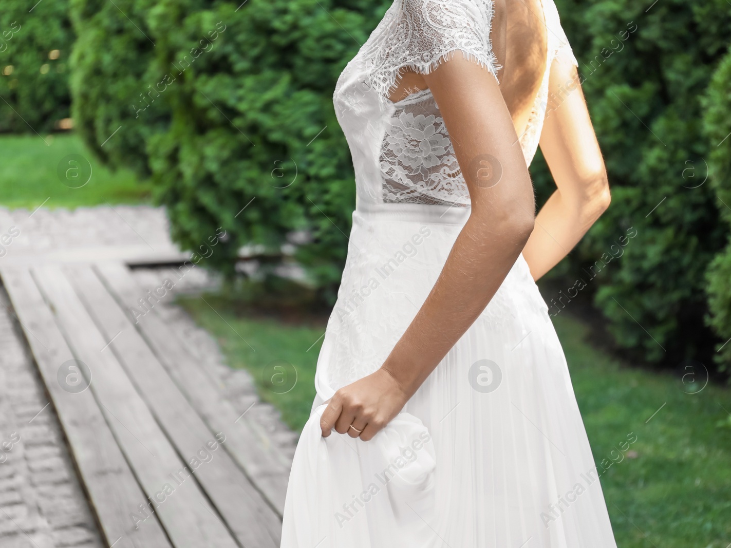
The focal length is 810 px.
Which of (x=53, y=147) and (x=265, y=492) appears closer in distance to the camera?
(x=265, y=492)

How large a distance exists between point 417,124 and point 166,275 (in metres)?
5.74

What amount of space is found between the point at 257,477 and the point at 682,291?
2.71m

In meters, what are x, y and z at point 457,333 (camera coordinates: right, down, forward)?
(0.15, 0.09, 1.29)

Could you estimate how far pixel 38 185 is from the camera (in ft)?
36.3

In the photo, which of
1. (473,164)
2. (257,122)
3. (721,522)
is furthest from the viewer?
(257,122)

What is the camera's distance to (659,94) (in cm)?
491

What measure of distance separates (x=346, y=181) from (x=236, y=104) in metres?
0.92

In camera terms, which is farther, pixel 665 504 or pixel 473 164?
pixel 665 504

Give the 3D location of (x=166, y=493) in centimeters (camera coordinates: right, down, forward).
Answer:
(-87, 96, 354)

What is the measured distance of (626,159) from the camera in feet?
16.1

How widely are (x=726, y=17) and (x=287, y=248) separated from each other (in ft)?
13.4

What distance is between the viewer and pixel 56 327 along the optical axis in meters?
5.57

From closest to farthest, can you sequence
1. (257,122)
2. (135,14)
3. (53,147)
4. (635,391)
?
1. (635,391)
2. (257,122)
3. (135,14)
4. (53,147)

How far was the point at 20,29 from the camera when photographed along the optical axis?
13926mm

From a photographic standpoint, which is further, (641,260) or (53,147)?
(53,147)

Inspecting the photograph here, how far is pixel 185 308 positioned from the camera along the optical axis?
616 centimetres

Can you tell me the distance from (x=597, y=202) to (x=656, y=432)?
2.63m

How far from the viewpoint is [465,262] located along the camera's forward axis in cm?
125

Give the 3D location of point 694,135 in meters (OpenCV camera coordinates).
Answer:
(1.88, -0.79, 4.59)

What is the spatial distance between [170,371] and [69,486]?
1.23 m

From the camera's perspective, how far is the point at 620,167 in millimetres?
4921

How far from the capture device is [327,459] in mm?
1419
